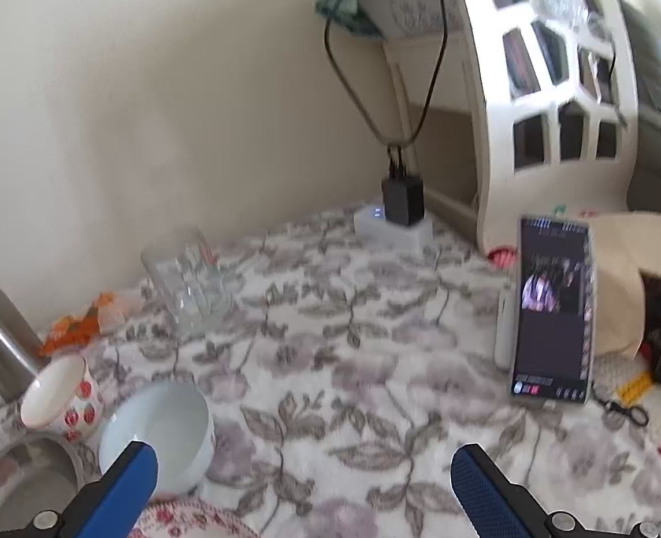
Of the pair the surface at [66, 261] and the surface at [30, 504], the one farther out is the surface at [66, 261].
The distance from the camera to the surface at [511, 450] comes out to 222 mm.
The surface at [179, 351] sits 387 mm from the camera.
